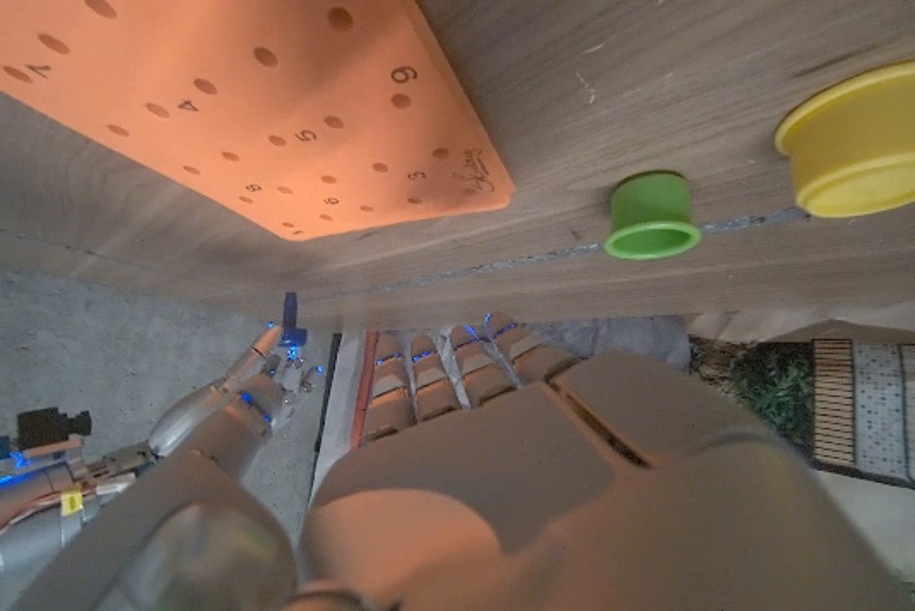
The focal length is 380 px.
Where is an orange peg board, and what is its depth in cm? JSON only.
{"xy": [235, 118], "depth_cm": 19.0}
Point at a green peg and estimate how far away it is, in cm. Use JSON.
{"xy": [649, 218], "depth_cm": 20.5}
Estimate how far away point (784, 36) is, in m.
0.135
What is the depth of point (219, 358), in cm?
79.8
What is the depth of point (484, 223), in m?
0.294
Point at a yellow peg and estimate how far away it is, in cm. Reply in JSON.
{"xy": [867, 136], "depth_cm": 14.4}
